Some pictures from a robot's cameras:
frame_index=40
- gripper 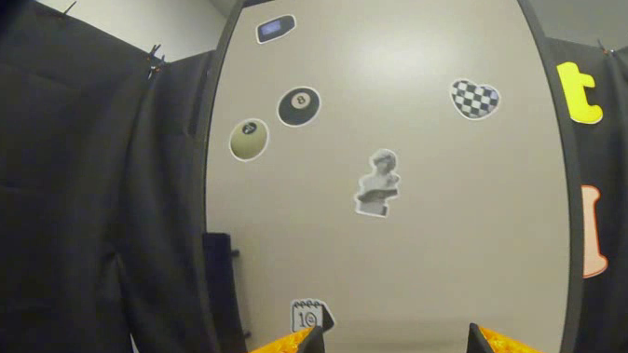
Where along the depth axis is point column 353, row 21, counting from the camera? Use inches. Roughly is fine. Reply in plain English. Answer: Point column 353, row 21 appears at a camera distance of 12 inches.
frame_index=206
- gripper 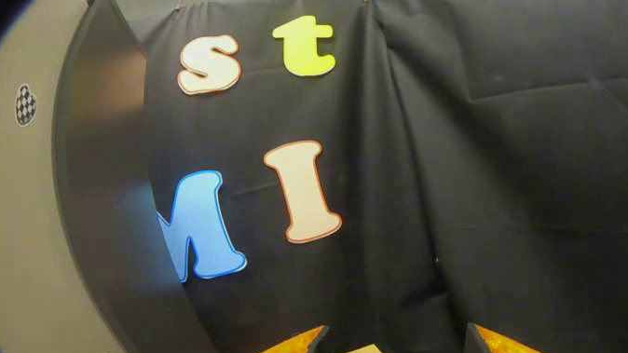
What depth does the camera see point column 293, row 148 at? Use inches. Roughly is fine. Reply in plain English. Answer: The distance from the camera to point column 293, row 148 comes out to 30 inches.
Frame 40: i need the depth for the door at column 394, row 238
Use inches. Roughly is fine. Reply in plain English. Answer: In camera coordinates, the door at column 394, row 238 has a depth of 10 inches.
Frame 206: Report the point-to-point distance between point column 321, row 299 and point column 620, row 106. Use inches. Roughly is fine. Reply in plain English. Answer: Point column 321, row 299 and point column 620, row 106 sit about 35 inches from each other.
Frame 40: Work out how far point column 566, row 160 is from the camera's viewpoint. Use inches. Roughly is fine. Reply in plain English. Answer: The distance from the camera to point column 566, row 160 is 8 inches.
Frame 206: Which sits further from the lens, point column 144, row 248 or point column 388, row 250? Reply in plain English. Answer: Depth comparison of point column 388, row 250 and point column 144, row 248: the farther is point column 388, row 250.
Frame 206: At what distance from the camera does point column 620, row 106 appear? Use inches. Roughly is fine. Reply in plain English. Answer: The camera sees point column 620, row 106 at a depth of 13 inches.
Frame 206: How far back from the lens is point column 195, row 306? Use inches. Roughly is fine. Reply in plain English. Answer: Point column 195, row 306 appears at a camera distance of 25 inches.
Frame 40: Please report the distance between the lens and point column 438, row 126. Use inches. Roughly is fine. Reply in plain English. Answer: Point column 438, row 126 has a depth from the camera of 10 inches.
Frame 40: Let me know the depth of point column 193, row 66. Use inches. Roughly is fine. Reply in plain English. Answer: The z-distance from the camera to point column 193, row 66 is 47 inches.
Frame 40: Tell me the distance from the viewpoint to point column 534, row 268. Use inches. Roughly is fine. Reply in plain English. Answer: Measured from the camera, point column 534, row 268 is 8 inches away.
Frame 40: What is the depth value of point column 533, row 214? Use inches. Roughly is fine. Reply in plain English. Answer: The z-distance from the camera to point column 533, row 214 is 8 inches.
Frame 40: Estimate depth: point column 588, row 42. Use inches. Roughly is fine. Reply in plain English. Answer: Point column 588, row 42 appears at a camera distance of 27 inches.
